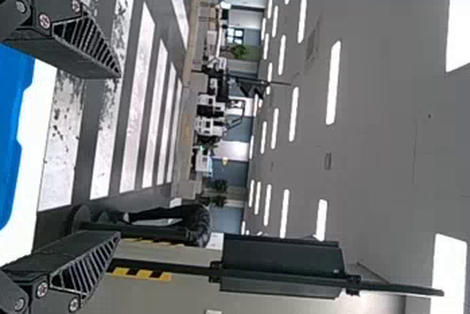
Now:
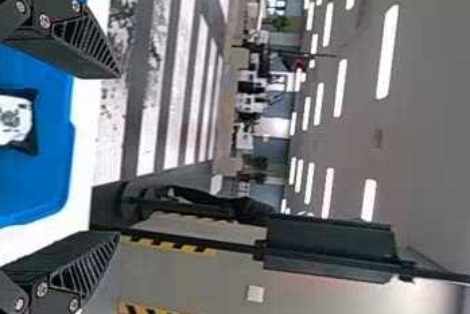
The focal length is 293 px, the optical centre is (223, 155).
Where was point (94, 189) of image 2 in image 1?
[41, 214]
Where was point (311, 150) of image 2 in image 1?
[269, 172]
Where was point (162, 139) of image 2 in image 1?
[118, 161]
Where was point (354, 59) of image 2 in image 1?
[306, 88]
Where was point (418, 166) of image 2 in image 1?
[363, 186]
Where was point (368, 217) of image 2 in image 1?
[321, 236]
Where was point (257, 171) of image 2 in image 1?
[217, 194]
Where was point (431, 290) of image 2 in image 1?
[376, 302]
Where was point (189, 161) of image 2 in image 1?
[146, 183]
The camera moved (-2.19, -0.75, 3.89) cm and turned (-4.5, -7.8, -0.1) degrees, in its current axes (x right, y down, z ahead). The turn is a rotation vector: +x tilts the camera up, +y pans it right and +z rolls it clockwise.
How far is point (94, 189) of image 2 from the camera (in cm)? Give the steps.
In image 1: (41, 214)
Lens distortion: small
Without the rotation = (41, 214) rotated by (4.5, 7.8, 0.1) degrees = (94, 187)
Shift in y = 187 - 189 = -2 px, too small to triangulate
Depth ≈ 196.5 cm
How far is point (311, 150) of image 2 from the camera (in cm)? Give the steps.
In image 1: (269, 172)
Lens distortion: small
Without the rotation = (269, 172) rotated by (4.5, 7.8, 0.1) degrees = (311, 149)
Shift in y = 149 - 150 = -1 px, too small to triangulate
Depth ≈ 861.7 cm
